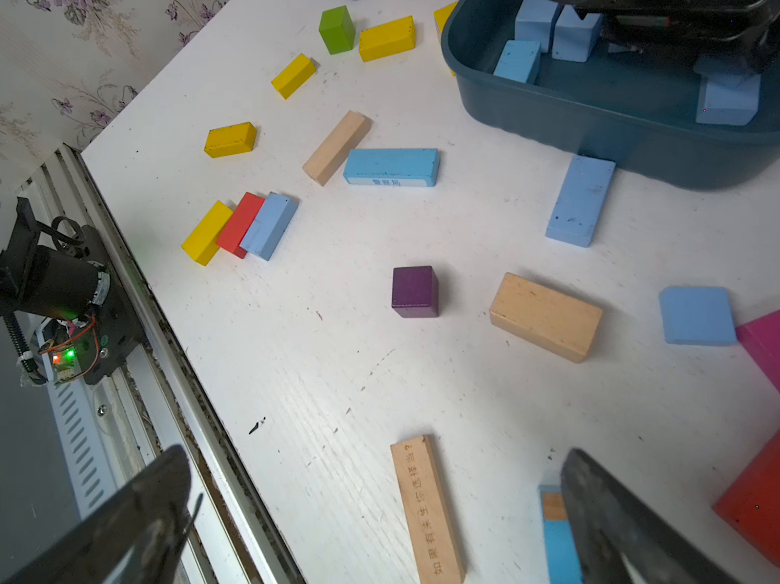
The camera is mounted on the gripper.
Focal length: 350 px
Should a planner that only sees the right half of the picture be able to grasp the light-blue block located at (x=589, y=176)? yes
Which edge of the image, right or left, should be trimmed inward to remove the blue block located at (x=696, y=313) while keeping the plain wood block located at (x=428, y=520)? right
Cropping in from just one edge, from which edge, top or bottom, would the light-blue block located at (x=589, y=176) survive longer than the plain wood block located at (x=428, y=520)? bottom
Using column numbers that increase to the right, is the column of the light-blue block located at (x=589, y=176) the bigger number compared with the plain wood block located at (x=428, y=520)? yes
